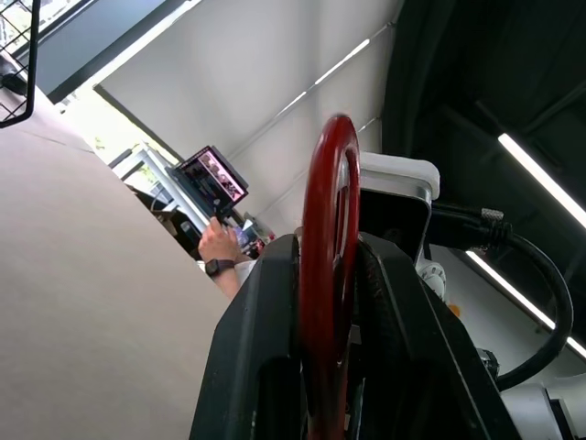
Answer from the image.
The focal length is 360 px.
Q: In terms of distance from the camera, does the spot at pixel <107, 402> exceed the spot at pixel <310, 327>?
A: yes
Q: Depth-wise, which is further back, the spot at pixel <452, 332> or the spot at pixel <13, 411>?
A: spot at pixel <13, 411>
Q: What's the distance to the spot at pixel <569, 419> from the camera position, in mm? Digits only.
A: 237
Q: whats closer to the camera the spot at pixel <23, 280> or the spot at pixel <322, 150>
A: spot at pixel <322, 150>
